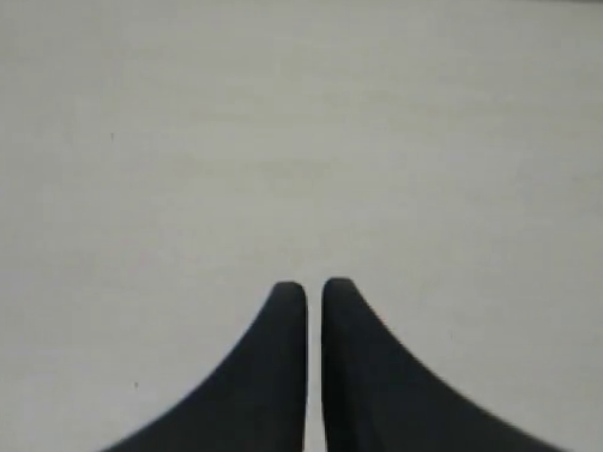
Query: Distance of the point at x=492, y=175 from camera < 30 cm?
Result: Nope
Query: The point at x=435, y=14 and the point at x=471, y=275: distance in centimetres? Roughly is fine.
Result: 27 cm
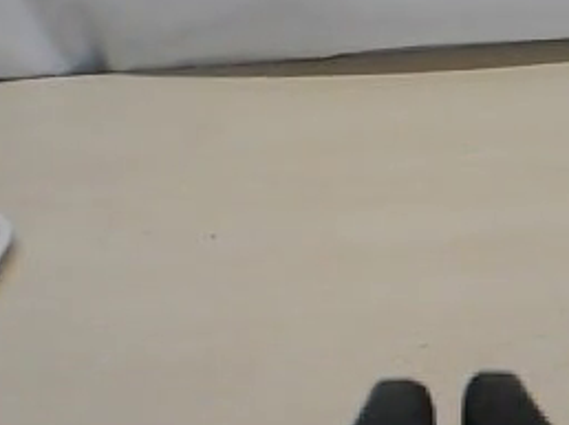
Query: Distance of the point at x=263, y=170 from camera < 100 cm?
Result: Yep
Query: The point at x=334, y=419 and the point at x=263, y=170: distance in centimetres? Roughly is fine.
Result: 22 cm
